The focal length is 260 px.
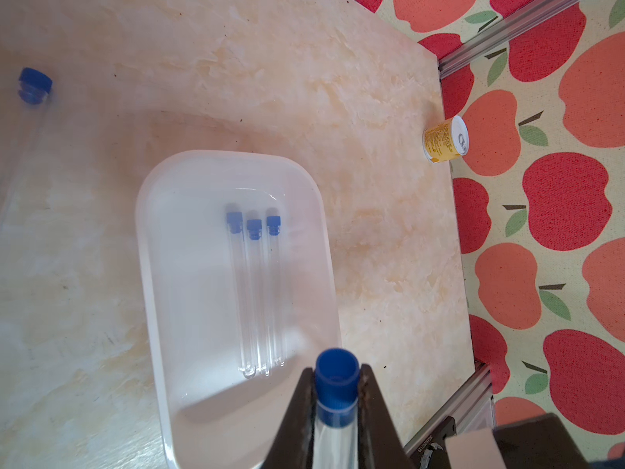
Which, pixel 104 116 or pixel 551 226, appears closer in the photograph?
pixel 104 116

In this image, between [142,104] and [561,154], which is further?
[561,154]

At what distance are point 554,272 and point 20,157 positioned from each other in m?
0.80

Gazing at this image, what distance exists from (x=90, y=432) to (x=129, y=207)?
0.543 feet

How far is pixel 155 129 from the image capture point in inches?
10.02

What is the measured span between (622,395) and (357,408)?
2.346 ft

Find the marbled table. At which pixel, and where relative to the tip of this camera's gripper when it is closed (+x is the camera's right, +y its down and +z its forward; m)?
(284, 81), offset (-0.042, -0.237, 0.248)

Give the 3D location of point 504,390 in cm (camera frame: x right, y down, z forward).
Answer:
(47.4, 36.0, 61.9)

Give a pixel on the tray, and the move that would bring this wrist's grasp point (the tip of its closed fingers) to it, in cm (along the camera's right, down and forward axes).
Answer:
[142,244], offset (-12.0, -4.3, 8.9)

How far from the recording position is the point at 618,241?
1.455 feet

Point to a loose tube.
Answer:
[1, 183]

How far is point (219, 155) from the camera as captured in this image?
21.9cm

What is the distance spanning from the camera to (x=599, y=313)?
471 millimetres

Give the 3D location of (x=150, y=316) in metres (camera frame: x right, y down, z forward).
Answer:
(-0.107, 0.051, 0.185)

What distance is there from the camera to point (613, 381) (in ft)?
1.52

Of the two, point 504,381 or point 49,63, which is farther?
point 504,381

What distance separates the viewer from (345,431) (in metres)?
0.10

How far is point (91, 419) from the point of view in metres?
0.22

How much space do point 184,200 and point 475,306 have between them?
708 mm

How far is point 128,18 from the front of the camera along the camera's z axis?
9.77 inches
